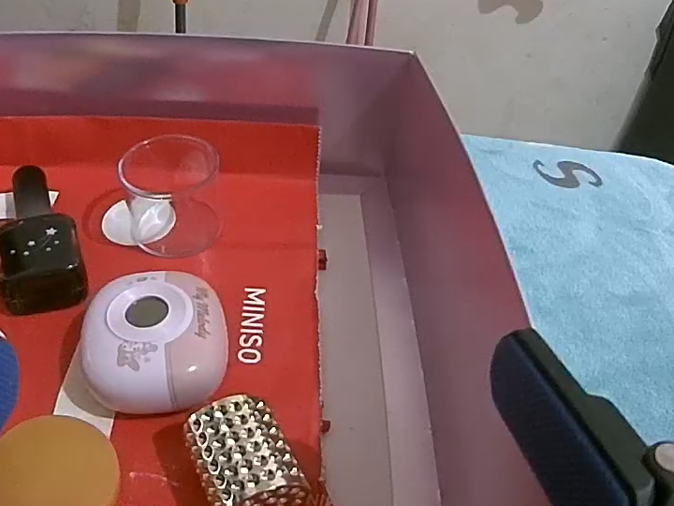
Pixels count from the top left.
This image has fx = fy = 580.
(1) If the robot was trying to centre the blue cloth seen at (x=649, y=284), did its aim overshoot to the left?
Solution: yes
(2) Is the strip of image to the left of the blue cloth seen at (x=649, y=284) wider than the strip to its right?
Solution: yes
